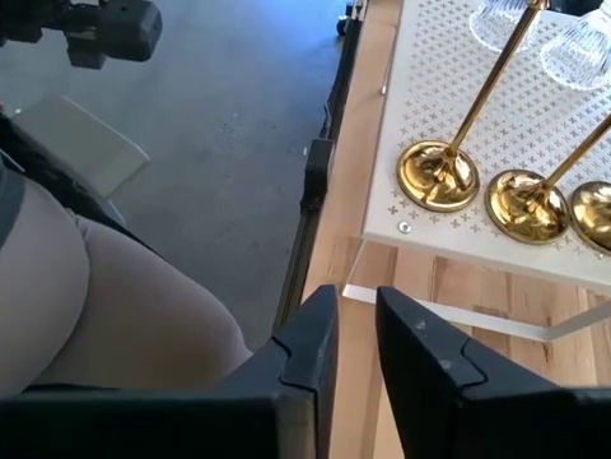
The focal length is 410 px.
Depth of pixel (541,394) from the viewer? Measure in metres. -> around 0.040 m
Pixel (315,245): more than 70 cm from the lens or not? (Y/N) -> N
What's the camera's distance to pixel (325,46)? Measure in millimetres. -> around 1800 mm
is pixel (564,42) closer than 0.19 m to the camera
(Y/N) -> N
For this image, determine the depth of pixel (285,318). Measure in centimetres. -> around 42.7 cm
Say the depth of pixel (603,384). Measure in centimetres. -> around 40.8 cm
